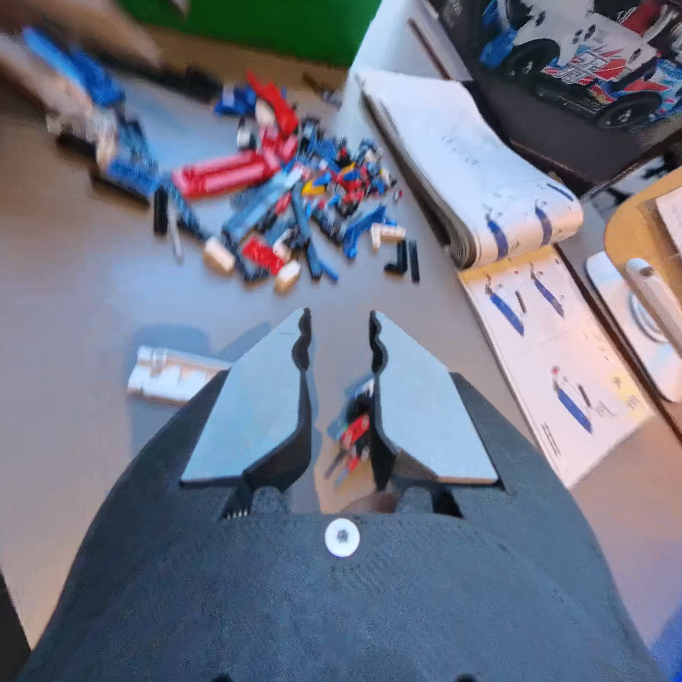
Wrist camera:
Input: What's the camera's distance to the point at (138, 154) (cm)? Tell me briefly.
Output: Seen from the camera, the point at (138, 154) lies at a depth of 22.4 cm.
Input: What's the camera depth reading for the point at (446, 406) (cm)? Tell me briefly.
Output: Relative to the camera, the point at (446, 406) sits at a depth of 8.2 cm.
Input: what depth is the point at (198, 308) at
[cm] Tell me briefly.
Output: The point at (198, 308) is at a depth of 21.1 cm.
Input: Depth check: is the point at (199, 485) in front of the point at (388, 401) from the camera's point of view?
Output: Yep.
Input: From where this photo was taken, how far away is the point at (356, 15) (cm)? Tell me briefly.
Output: The distance from the camera to the point at (356, 15) is 29.5 cm.
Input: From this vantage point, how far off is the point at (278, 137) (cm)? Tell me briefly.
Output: The depth of the point at (278, 137) is 27.3 cm.
